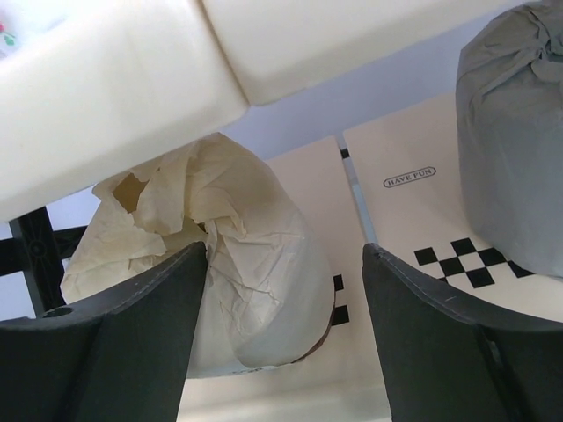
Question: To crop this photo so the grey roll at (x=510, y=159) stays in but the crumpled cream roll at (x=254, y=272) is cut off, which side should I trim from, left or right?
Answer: Left.

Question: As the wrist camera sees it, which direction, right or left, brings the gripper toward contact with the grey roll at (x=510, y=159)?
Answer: Right.

